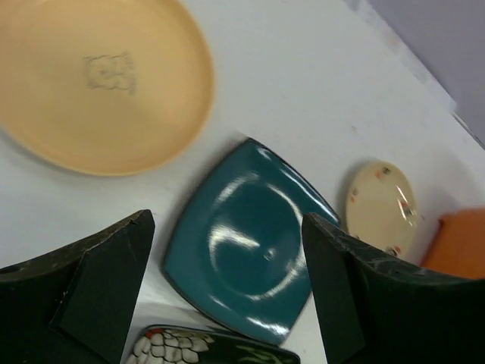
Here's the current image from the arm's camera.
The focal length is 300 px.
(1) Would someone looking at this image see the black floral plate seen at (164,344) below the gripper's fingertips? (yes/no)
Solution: Yes.
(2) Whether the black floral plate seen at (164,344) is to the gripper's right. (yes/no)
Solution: No
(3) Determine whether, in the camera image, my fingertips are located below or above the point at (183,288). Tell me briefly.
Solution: The fingertips appear above the point at (183,288) in the camera image.
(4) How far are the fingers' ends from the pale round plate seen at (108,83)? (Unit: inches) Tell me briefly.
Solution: Estimated at 8.3 in.
